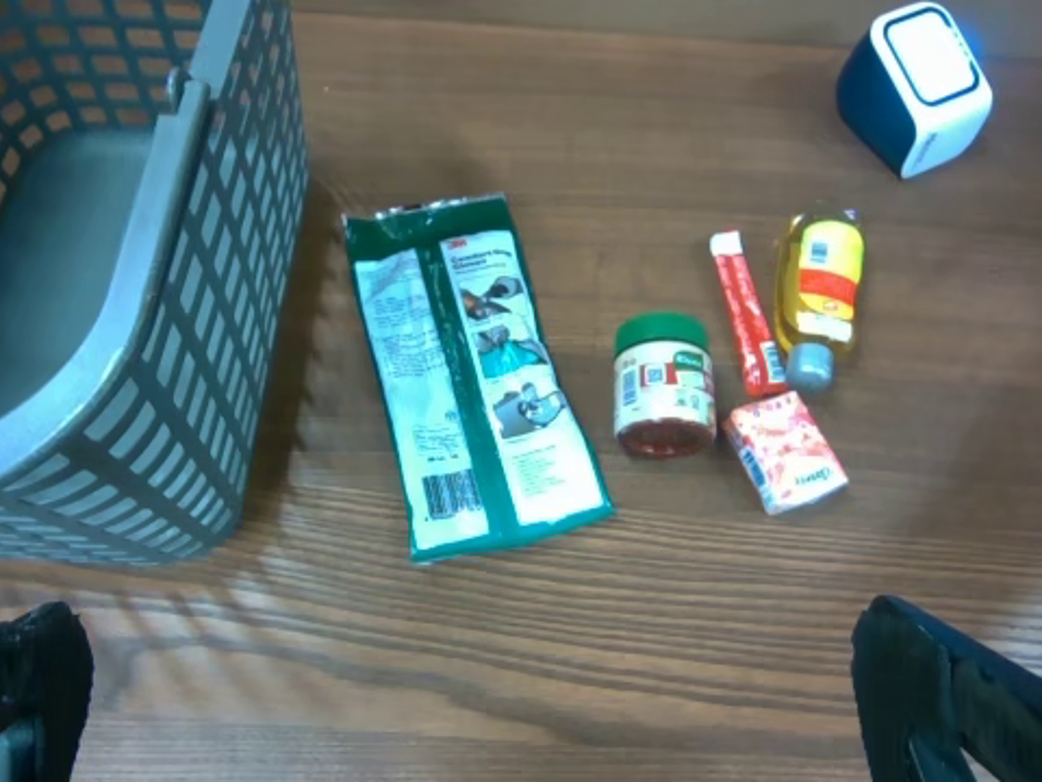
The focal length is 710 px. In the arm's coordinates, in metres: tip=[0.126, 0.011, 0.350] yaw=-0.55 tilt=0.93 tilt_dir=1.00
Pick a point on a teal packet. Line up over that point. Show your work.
Teal packet: pixel (493, 452)
Where the gripper would land: (470, 727)
Error right in the image ≈ 0.013 m
Error up in the image ≈ 0.172 m
Image right, in the arm's axes = (cos(yaw), sin(yaw)) = (cos(-0.55), sin(-0.55)) = (0.853, -0.523)
Image up, in the arm's axes = (-sin(yaw), cos(yaw)) = (0.523, 0.853)
Move = error right × image right + error up × image up = 0.013 × (0.853, -0.523) + 0.172 × (0.523, 0.853) = (0.101, 0.140) m
Goal = tip + move = (0.126, 0.011) + (0.101, 0.140) = (0.227, 0.151) m
Distance to move = √(0.101² + 0.140²) = 0.173 m
Already lined up (within 0.02 m)? 0.173 ≥ 0.02, so no
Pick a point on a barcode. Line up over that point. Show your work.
Barcode: pixel (450, 489)
Where the gripper would land: (470, 727)
Error right in the image ≈ -0.016 m
Error up in the image ≈ 0.145 m
Image right, in the arm's axes = (cos(yaw), sin(yaw)) = (cos(-0.55), sin(-0.55)) = (0.853, -0.523)
Image up, in the arm's axes = (-sin(yaw), cos(yaw)) = (0.523, 0.853)
Move = error right × image right + error up × image up = -0.016 × (0.853, -0.523) + 0.145 × (0.523, 0.853) = (0.062, 0.132) m
Goal = tip + move = (0.126, 0.011) + (0.062, 0.132) = (0.188, 0.143) m
Distance to move = √(0.062² + 0.132²) = 0.146 m
Already lined up (within 0.02 m)? 0.146 ≥ 0.02, so no
